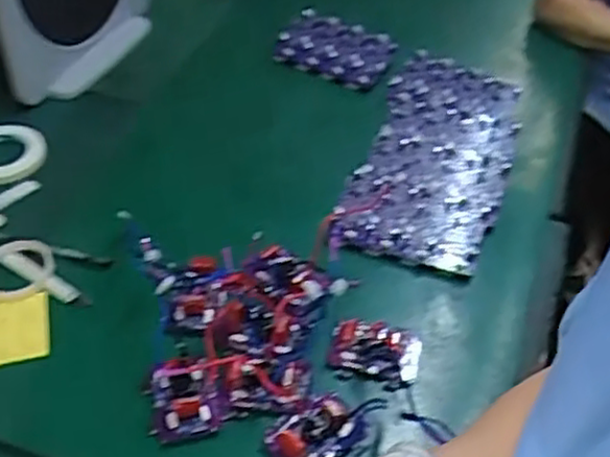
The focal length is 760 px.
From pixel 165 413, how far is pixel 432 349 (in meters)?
0.314

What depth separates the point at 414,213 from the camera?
1.011m

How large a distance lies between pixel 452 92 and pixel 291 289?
501mm

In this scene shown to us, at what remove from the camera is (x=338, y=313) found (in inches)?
35.42

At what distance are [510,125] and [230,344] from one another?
22.38 inches

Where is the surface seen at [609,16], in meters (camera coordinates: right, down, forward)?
(0.518, -0.362, 1.319)

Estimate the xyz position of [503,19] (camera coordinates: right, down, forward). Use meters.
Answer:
(0.440, -0.464, 1.708)

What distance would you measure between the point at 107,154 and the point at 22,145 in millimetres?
156

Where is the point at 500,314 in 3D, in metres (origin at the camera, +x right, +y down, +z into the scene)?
(0.237, 0.104, 0.934)

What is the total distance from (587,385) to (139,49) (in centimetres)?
119.0

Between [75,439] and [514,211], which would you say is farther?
[514,211]

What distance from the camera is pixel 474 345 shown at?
89.8 centimetres

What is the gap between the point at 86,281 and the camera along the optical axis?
0.937 metres

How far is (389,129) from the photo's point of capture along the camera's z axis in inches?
44.27

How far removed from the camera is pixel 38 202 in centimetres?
107.2

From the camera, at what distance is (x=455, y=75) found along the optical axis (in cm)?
123.8

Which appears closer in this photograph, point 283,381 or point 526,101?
point 283,381

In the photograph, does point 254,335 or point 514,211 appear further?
point 514,211

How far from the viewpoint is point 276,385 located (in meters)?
0.816

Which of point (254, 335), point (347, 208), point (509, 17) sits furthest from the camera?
point (509, 17)

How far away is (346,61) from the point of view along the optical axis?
1294 millimetres

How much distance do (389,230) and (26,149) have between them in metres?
0.534

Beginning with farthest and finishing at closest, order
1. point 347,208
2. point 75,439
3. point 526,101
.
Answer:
point 526,101 → point 347,208 → point 75,439
